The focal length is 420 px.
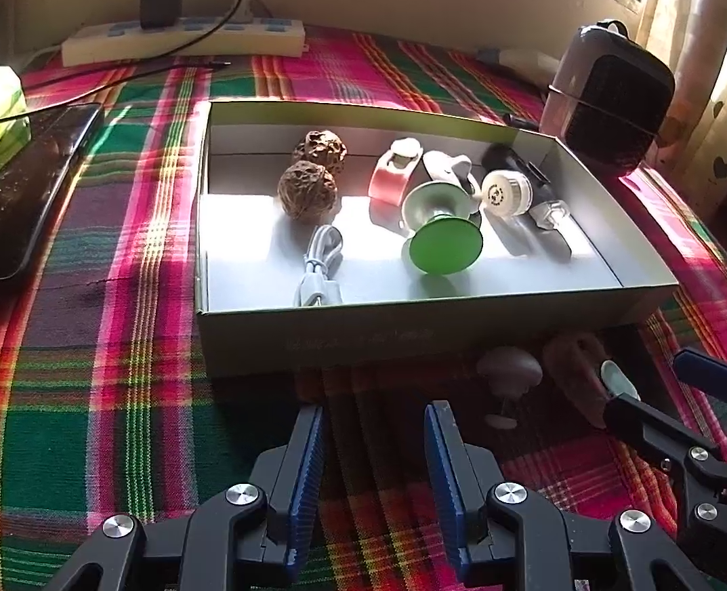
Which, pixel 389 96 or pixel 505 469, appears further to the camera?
pixel 389 96

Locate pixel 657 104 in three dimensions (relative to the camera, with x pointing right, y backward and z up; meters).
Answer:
(0.262, -0.278, 0.175)

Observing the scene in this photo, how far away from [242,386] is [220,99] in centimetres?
23.1

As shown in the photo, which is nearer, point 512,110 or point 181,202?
point 181,202

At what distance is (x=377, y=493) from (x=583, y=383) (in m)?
0.10

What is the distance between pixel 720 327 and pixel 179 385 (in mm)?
362

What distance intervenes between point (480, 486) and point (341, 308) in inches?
2.56

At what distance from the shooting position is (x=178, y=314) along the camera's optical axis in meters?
0.15

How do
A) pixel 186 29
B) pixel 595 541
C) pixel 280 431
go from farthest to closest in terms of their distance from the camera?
pixel 186 29, pixel 280 431, pixel 595 541

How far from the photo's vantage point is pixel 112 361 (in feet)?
0.43

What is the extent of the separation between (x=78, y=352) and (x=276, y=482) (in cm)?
10.2

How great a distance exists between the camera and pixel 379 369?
0.510 feet

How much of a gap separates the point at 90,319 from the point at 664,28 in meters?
0.72

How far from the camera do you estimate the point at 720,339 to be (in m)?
0.23

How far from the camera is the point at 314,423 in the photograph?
10.8 centimetres

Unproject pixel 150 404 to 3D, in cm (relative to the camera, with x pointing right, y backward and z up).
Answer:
(-7.3, -12.6, -3.7)

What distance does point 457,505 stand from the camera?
2.94 inches

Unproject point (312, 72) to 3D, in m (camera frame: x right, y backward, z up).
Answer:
(-0.047, -0.338, 0.201)

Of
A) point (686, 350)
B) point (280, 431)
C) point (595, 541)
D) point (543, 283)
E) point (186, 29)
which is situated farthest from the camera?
point (186, 29)

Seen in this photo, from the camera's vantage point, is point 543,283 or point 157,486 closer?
point 157,486

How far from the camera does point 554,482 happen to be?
0.14 metres

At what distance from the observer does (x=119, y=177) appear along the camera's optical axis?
7.71 inches

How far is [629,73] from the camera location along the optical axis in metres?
0.26
